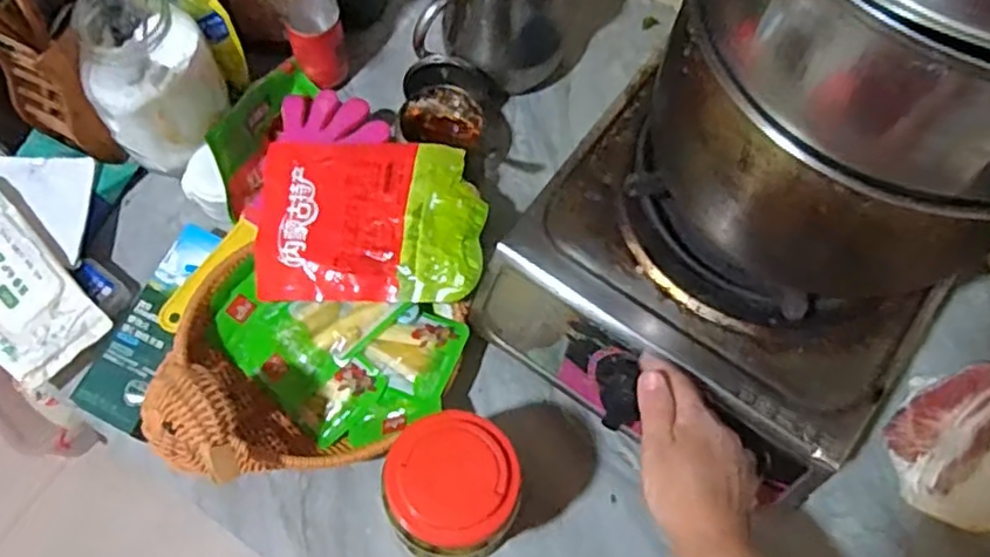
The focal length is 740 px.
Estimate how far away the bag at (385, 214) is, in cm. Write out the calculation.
Endpoints: (256, 220), (486, 220)
Actual size: about 19.6 cm
Size in the image = 486 - 256 = 230 px
Distance from the camera = focal length * actual size / size in the image = 740 * 19.6 / 230 = 63.1 cm
